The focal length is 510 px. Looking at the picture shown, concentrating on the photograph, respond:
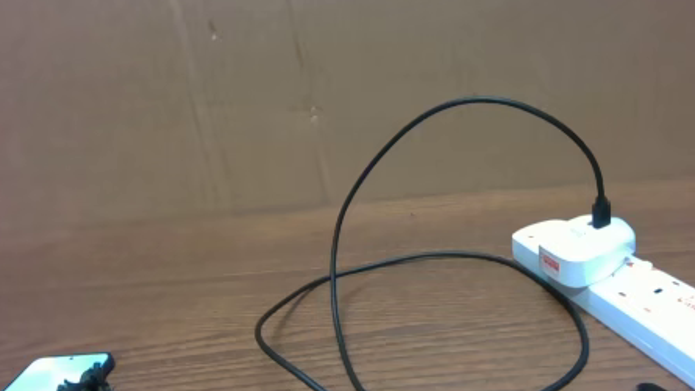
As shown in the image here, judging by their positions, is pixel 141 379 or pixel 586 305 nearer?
pixel 586 305

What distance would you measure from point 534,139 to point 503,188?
6.9cm

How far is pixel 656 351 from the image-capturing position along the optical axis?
313mm

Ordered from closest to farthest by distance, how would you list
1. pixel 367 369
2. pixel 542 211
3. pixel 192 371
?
pixel 367 369, pixel 192 371, pixel 542 211

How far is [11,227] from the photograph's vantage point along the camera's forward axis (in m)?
0.774

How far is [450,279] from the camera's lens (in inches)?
17.91

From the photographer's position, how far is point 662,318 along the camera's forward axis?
0.319 metres

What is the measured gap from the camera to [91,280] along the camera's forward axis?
580mm

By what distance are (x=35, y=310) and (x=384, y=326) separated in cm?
38.0

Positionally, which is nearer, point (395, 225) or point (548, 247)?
point (548, 247)

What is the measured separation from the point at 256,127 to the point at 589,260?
1.404 feet

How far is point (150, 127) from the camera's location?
2.204 feet

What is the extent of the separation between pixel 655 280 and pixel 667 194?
217 millimetres

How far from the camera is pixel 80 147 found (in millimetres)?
702

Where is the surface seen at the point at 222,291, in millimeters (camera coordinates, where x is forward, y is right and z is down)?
(509, -123, 96)

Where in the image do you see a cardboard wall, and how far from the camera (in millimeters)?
(353, 69), 596 millimeters

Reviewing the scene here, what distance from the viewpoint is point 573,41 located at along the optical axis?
1.770 ft

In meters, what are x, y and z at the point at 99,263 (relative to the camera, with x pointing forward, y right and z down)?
(0.621, -0.296, 0.082)
